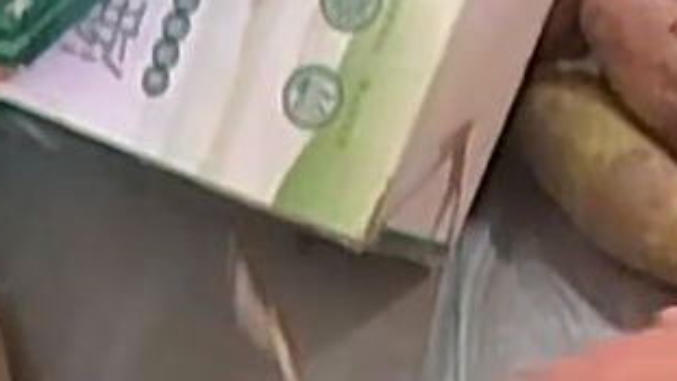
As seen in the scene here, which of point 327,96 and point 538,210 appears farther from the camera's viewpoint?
point 538,210

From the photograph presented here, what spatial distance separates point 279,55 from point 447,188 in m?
0.105

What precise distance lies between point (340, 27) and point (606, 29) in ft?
0.519

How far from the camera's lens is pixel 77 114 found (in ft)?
2.445

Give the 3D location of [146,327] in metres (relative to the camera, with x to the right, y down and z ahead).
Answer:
(-0.094, 0.068, 0.797)

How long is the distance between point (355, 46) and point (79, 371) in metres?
0.219

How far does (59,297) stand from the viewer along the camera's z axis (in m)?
0.806

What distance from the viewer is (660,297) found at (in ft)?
2.611

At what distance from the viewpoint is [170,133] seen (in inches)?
28.67

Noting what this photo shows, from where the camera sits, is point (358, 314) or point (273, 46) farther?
point (358, 314)

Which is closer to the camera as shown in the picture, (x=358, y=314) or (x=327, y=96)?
(x=327, y=96)

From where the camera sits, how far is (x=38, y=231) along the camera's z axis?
817 mm

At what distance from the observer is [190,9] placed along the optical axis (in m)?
0.735

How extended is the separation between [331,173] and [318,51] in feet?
0.178

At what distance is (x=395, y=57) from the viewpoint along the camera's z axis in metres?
0.696

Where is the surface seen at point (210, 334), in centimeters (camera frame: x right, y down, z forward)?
(-6.3, 7.1, 79.7)

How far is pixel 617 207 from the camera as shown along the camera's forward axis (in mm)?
795

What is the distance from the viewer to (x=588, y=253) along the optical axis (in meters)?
0.806

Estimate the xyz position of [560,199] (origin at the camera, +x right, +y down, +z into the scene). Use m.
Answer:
(0.109, 0.004, 0.810)

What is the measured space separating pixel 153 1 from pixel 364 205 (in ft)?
0.468

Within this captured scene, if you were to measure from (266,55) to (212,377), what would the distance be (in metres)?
0.168
